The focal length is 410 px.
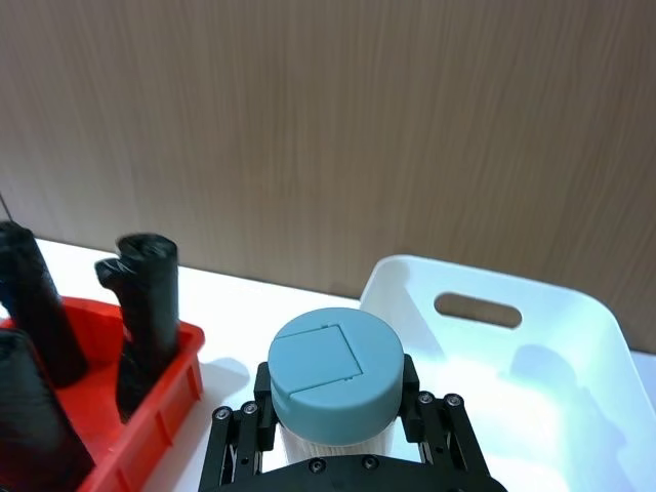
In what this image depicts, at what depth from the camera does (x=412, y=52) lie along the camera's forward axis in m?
0.347

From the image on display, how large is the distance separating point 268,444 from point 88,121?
1.550 feet

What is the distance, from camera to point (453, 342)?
15.99 inches

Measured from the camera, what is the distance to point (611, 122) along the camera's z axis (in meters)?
0.337

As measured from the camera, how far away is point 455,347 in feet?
1.336

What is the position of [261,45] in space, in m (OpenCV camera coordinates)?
(-0.060, -0.188, 0.376)

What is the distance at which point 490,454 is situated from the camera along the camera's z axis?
1.119ft

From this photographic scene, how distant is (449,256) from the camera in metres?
0.444

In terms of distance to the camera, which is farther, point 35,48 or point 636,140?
point 35,48

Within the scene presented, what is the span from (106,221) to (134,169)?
10.8 cm

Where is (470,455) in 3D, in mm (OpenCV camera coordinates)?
(44, 63, 121)

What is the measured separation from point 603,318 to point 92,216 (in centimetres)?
59.6

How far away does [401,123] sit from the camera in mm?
382

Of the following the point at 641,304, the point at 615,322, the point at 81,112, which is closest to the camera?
the point at 615,322

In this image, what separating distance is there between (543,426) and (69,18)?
1.988 ft

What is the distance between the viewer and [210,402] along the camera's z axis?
14.77 inches

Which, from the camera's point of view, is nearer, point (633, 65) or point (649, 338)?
point (633, 65)

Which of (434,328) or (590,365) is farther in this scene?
(434,328)

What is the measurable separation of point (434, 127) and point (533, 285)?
0.550 ft

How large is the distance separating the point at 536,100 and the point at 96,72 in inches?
17.42

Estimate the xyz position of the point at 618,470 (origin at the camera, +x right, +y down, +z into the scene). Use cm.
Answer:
(19.3, 14.8, 26.4)

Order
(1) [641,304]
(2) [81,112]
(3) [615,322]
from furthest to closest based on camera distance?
(2) [81,112] → (1) [641,304] → (3) [615,322]

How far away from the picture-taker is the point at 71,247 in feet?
1.927
